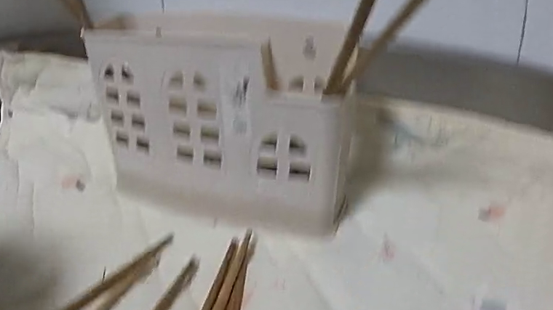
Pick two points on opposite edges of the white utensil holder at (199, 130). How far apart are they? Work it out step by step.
Real size ≈ 15.2 cm
Opposite edges: (208, 215), (223, 15)
Apparent size = √((223 - 208)² + (215 - 15)²) = 201 px
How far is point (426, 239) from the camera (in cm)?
31.2
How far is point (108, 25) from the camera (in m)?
0.319
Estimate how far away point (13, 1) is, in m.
0.443
